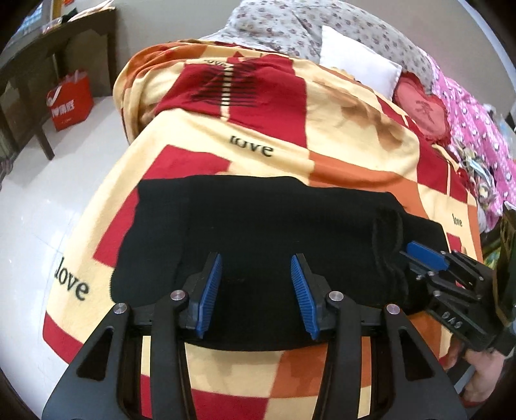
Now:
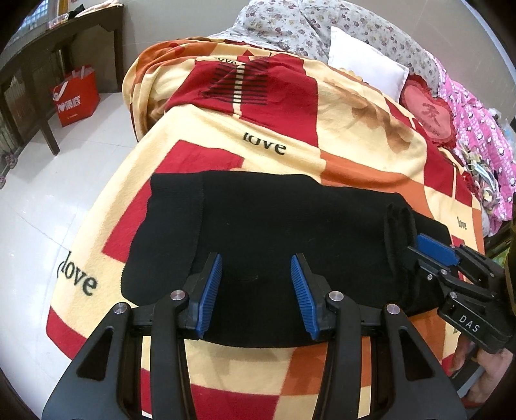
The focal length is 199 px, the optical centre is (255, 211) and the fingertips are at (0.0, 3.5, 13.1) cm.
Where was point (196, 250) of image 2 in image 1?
[182, 254]
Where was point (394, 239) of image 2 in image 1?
[383, 240]
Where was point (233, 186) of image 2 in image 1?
[219, 190]
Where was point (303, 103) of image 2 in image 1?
[292, 104]
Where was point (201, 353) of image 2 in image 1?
[196, 357]
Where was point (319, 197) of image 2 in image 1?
[308, 198]
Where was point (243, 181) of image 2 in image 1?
[229, 184]
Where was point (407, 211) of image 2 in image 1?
[395, 214]
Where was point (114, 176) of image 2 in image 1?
[104, 183]
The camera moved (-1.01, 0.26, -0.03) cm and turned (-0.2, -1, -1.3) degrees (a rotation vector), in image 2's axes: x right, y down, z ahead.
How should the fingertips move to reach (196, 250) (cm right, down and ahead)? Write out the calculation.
Same point in image 1: (182, 254)
Lens distortion: too large to triangulate
Depth ≈ 13.7 cm
Right of the camera ≈ -4.3 cm
Down from the camera ≈ 2.8 cm
Offset = (right, down, depth) - fingertips = (-4.3, 2.8, 13.7) - (0.0, 3.5, 13.1) = (-4.3, -0.7, 0.6) cm
Between the fingers? maybe
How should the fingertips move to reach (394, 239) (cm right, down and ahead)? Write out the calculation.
Same point in image 1: (383, 240)
Lens distortion: too large to triangulate
Depth ≈ 16.9 cm
Right of the camera ≈ 14.5 cm
Down from the camera ≈ 2.9 cm
Offset = (right, down, depth) - fingertips = (14.5, 2.9, 16.9) - (0.0, 3.5, 13.1) = (14.5, -0.6, 3.8) cm
Between the fingers? no
